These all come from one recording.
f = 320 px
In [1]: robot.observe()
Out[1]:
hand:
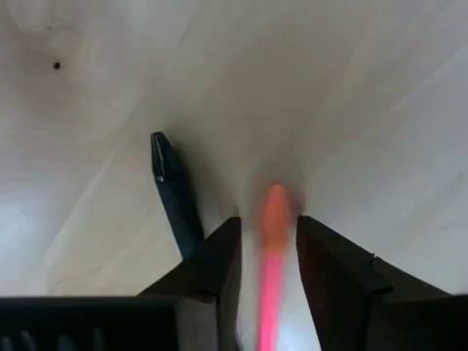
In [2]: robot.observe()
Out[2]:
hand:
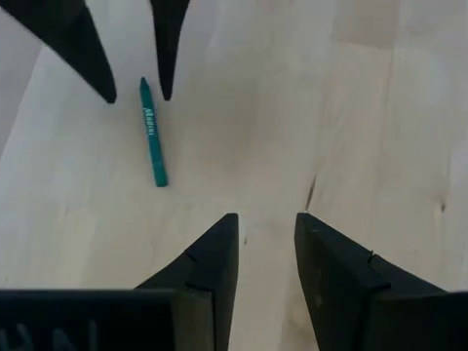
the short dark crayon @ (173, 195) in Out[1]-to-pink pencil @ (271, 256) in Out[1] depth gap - 0.021 meters
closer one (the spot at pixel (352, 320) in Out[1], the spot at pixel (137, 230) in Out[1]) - The spot at pixel (352, 320) in Out[1]
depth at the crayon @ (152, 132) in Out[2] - 0.239 meters
